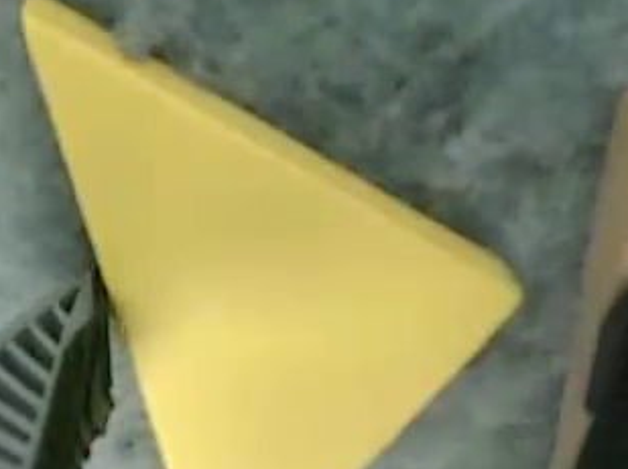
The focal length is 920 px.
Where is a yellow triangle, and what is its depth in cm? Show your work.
Location: (295, 309)
Edge pixels: (117, 308), (415, 211)
Size in the image = √((415 - 117)² + (308 - 211)²) = 313 px
Physical size ≈ 3.8 cm
Depth = focal length · physical size / size in the image = 920 · 3.8 / 313 = 11.2 cm
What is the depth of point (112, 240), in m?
0.11
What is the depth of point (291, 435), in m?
0.12
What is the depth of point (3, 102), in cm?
10.1
